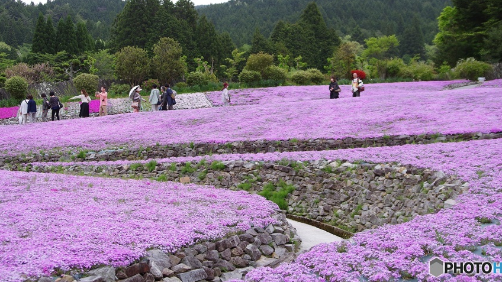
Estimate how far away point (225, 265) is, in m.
6.28
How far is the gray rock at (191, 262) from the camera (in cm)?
596.9
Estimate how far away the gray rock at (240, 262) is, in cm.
650.4
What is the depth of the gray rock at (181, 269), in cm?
578.1
